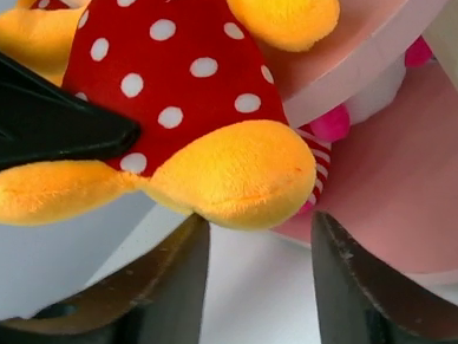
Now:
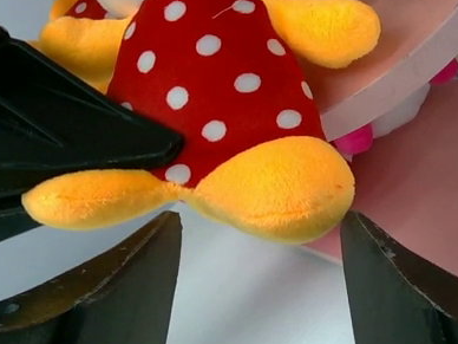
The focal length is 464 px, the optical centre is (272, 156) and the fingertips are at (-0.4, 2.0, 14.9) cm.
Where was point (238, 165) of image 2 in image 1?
[194, 151]
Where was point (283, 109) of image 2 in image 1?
[242, 93]
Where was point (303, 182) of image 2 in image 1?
[261, 166]
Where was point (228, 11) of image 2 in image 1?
out of view
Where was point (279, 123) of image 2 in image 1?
[237, 107]
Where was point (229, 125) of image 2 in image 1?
[186, 111]
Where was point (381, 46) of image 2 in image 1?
[343, 27]
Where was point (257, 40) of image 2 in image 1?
[214, 24]
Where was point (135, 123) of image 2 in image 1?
[86, 112]
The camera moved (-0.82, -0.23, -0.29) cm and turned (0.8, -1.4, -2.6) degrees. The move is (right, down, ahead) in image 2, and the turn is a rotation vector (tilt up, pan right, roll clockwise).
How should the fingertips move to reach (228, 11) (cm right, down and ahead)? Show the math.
In image 1: out of view, so can't triangulate
Depth by eye ≈ 16.4 cm
Right of the camera = (x - centre x) * depth / focal length = (228 - 272) * 16.4 / 464 = -1.6 cm
Down from the camera = (y - centre y) * depth / focal length = (11 - 156) * 16.4 / 464 = -5.1 cm
From the fingertips = (right, down, depth) - fingertips = (-1.6, -5.1, 16.4) - (-0.4, 2.0, 14.9) = (-1.2, -7.1, 1.5) cm
Between the fingers? no
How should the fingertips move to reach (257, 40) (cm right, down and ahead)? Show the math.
In image 1: (214, 24)
Lens distortion: small
Without the rotation = (214, 24) rotated by (-0.8, 1.4, 2.6) degrees = (232, 29)
Disparity in x = 232 - 257 = -25 px
Pixels from centre = 232 - 272 = -40 px
Depth = (focal length * move right - pixels from centre * move ahead) / disparity = (464 * (-0.82) - (-40) * (-0.29)) / (-25) = (-380.48 - 11.6) / (-25) = -392.08 / (-25) = 15.7 cm
Right of the camera = (x - centre x) * depth / focal length = (257 - 272) * 15.7 / 464 = -0.5 cm
Down from the camera = (y - centre y) * depth / focal length = (40 - 156) * 15.7 / 464 = -3.9 cm
From the fingertips = (right, down, depth) - fingertips = (-0.5, -3.9, 15.7) - (-0.4, 2.0, 14.9) = (-0.1, -5.9, 0.8) cm
Between the fingers? no
